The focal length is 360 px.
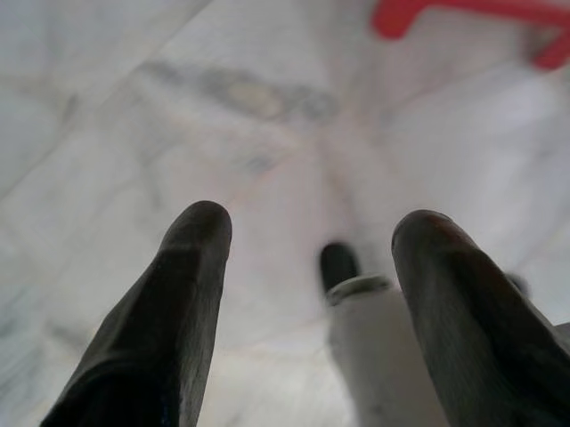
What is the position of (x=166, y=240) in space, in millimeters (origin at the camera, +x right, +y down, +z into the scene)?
(-27, 6, 81)

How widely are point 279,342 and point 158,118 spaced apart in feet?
1.54

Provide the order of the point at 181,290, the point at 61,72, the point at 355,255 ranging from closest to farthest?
1. the point at 181,290
2. the point at 355,255
3. the point at 61,72

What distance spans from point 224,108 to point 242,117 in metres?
0.04

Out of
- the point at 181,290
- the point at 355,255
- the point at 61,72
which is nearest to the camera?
the point at 181,290

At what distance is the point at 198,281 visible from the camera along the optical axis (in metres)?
0.07

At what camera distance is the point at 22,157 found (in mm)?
779

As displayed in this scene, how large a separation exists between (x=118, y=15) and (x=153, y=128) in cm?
29.1

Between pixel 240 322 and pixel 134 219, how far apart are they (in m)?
0.28

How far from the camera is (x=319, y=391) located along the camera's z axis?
2.090 ft

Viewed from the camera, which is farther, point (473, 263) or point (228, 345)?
point (228, 345)

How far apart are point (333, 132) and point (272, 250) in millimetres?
237

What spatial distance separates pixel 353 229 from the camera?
635 mm

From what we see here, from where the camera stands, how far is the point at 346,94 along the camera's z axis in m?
0.64

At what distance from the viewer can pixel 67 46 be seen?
0.79m

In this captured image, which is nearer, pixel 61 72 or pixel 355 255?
pixel 355 255

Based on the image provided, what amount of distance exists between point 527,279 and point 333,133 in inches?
16.50

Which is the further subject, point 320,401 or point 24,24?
point 24,24

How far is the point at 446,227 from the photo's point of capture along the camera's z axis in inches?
3.46

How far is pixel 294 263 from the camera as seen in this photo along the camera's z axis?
0.64 metres

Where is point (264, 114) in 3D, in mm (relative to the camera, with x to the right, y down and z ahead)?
(-42, -177, 651)

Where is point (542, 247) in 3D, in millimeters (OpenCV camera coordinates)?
(438, 62, 611)

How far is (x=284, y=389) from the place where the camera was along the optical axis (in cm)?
64.1
